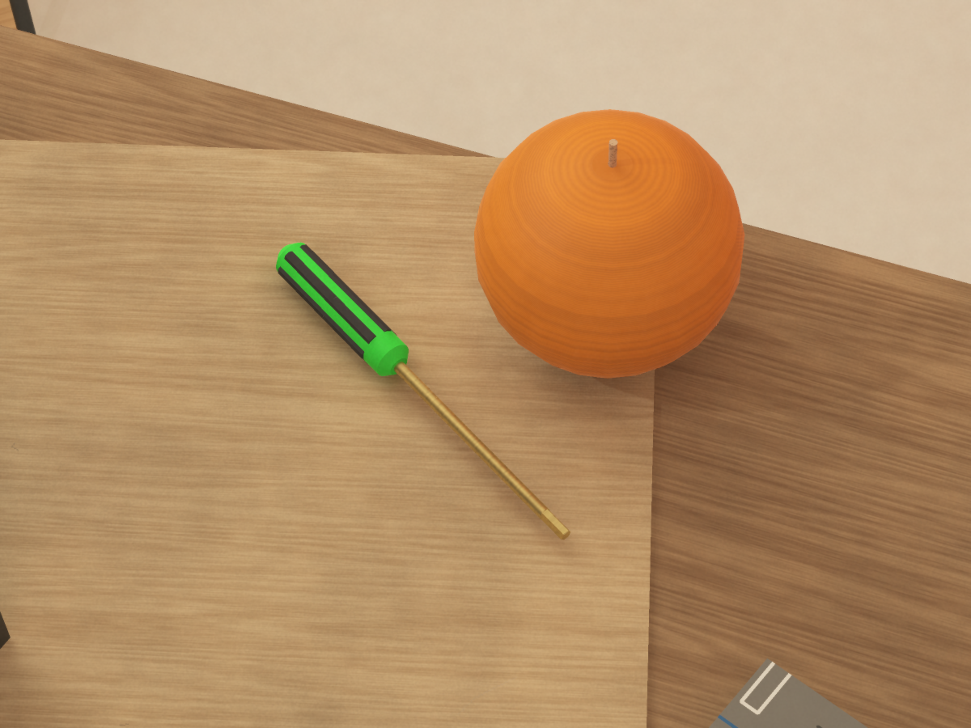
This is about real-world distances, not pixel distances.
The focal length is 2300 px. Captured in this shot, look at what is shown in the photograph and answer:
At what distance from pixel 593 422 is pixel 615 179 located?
8.5 cm

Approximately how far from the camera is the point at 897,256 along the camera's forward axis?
180.2 centimetres

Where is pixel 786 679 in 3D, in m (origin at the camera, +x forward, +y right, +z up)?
(0.664, 0.087, -0.091)

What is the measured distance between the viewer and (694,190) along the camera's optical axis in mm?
688

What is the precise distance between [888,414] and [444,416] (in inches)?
5.54

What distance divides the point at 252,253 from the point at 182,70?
1.19 metres

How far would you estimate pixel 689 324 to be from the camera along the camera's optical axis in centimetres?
69.4

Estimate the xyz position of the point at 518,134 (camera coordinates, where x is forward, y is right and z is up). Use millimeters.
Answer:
(1879, 27, 187)

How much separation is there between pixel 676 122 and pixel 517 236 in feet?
3.99

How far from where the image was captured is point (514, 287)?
0.69 meters

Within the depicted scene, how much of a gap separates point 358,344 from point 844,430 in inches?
6.16

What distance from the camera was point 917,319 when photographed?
2.458ft

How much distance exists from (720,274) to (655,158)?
4.0 centimetres

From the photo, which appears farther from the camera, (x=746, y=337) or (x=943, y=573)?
(x=746, y=337)

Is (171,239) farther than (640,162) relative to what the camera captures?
Yes

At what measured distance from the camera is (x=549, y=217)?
682 mm

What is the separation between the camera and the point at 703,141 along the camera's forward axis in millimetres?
1872

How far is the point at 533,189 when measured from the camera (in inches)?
27.09

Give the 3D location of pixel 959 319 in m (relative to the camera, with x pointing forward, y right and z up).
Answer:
(0.749, 0.154, 0.015)

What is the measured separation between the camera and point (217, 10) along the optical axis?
196.3cm
